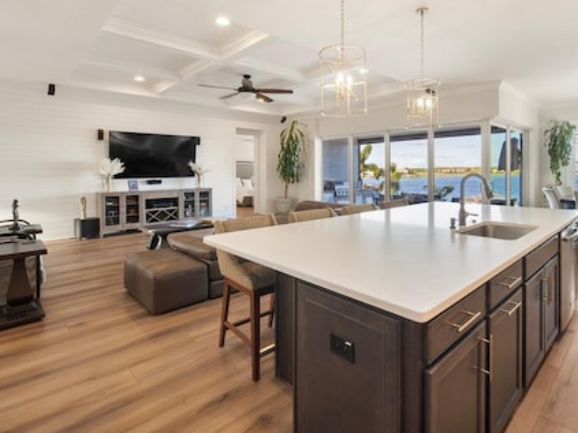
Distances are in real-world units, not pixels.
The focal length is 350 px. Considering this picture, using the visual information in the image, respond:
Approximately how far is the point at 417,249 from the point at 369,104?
636cm

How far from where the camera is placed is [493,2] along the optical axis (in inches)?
107

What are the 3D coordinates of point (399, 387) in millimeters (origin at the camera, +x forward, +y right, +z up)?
(1068, 353, -528)

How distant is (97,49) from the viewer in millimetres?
5305

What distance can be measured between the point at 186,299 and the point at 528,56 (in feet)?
16.4

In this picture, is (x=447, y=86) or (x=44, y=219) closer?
(x=447, y=86)

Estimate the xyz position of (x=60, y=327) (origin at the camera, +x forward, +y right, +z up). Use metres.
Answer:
(3.17, -1.79, -0.87)

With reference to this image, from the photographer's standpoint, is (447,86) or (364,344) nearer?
(364,344)

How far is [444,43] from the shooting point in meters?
3.71

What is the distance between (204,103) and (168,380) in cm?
696

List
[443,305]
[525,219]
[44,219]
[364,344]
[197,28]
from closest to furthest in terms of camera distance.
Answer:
[443,305], [364,344], [525,219], [197,28], [44,219]

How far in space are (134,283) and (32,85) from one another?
509 cm

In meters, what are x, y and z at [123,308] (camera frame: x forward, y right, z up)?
(3.51, -1.47, -0.82)

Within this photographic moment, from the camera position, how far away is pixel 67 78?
6.16 m

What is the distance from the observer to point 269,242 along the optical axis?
1.89 meters

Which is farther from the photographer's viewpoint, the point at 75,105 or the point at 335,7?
the point at 75,105

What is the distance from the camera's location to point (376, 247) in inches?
66.7

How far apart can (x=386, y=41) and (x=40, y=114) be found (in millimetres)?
6187

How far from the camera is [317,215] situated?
2.88 meters

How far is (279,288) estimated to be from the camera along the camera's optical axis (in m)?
2.03

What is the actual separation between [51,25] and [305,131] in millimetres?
5843

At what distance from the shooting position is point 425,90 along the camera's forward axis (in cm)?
345

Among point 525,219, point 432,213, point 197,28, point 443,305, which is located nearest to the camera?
point 443,305
